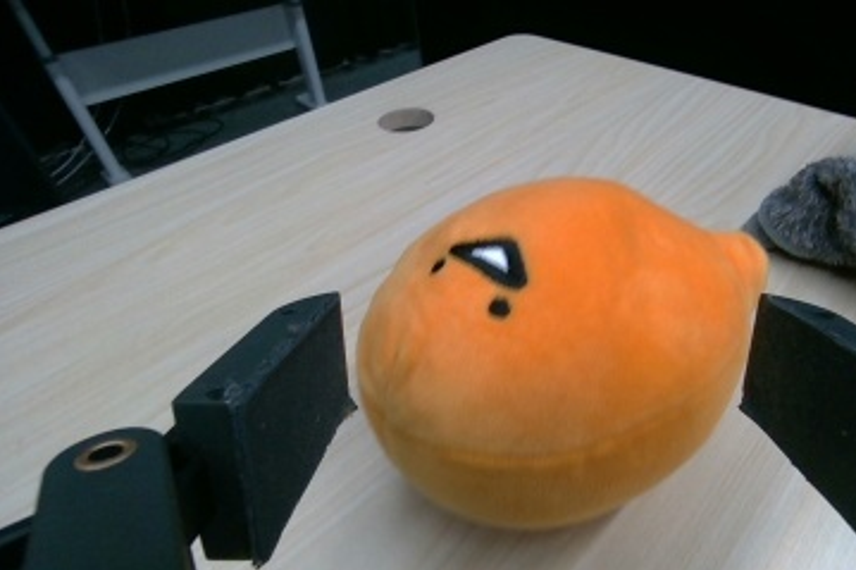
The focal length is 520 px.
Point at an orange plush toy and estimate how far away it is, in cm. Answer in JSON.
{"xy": [554, 339], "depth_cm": 13.7}
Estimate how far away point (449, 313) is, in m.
0.142
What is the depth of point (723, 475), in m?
0.210
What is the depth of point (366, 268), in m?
0.312
